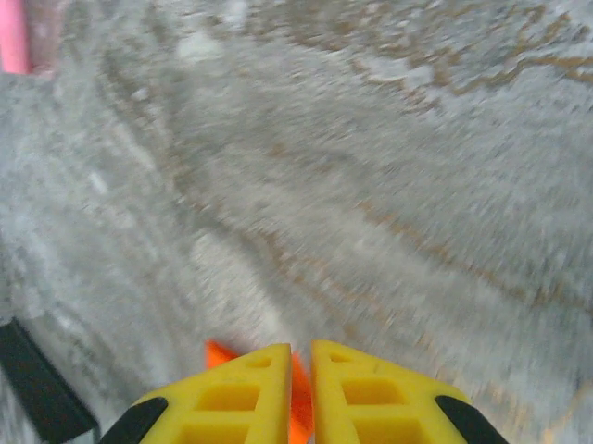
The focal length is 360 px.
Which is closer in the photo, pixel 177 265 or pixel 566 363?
pixel 566 363

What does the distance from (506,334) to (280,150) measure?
0.100 metres

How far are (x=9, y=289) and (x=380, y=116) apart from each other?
683 millimetres

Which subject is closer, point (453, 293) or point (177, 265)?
point (453, 293)

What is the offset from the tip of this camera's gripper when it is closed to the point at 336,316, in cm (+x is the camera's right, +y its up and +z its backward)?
(1.4, 0.0, -4.2)

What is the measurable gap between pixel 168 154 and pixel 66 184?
0.188 metres

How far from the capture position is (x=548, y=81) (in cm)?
8.5

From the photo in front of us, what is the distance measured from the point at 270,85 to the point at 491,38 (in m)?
0.082

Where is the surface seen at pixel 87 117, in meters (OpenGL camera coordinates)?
(-0.164, 0.082, -0.280)

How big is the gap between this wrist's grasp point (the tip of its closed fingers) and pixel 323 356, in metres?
0.015

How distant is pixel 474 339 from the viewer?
0.102 meters

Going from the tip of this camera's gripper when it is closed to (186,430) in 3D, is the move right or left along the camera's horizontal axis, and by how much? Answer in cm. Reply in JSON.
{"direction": "left", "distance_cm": 1.9}

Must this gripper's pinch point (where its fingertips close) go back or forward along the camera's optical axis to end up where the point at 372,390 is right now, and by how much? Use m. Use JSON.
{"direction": "back", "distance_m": 0.022}

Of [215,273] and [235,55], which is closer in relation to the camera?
[235,55]

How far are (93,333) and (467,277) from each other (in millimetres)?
331

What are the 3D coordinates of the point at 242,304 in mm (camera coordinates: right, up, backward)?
(-26, -39, -173)

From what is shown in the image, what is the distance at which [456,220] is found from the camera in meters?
0.103

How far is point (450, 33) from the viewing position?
0.099m

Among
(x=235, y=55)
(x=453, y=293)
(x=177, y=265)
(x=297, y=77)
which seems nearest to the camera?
(x=453, y=293)

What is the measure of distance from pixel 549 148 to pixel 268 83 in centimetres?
10.2

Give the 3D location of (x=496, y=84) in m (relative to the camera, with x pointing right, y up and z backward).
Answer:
(0.051, 0.036, -0.093)

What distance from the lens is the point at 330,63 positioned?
126 millimetres

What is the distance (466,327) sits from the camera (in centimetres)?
10.4

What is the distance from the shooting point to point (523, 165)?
0.090 m

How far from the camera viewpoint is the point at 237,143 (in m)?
0.163

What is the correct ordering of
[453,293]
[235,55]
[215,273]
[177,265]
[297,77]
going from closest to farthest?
[453,293], [297,77], [235,55], [215,273], [177,265]

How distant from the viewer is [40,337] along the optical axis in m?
0.463
